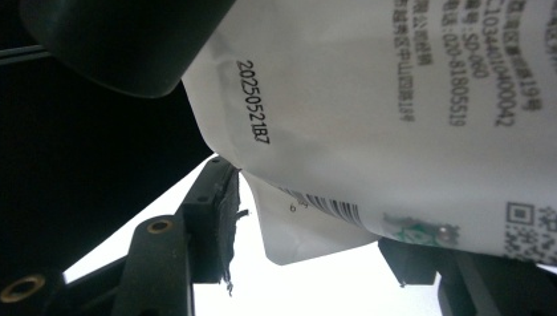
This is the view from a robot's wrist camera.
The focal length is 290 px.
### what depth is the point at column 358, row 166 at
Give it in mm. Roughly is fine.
~63 mm.

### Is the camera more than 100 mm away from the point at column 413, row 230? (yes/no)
No.

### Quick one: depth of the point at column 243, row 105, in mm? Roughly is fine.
~72 mm.

